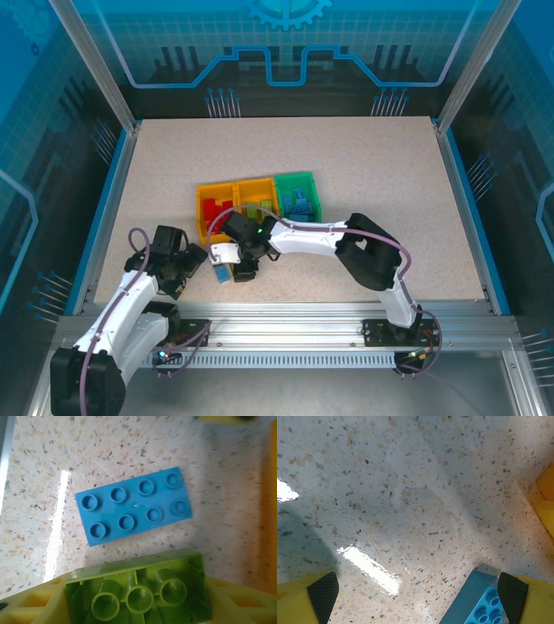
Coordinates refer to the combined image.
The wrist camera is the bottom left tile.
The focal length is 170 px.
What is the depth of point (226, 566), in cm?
12.1
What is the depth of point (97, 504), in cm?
9.3
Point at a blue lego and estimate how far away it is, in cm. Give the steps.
Pixel: (132, 505)
Edges: (81, 520), (186, 491)
Span in the image = sqrt((186 - 81)^2 + (520 - 491)^2) = 109 px
Real span: about 6.3 cm
Distance from the camera = focal length * real span / span in the image = 170 * 6.3 / 109 = 9.8 cm
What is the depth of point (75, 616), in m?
0.071
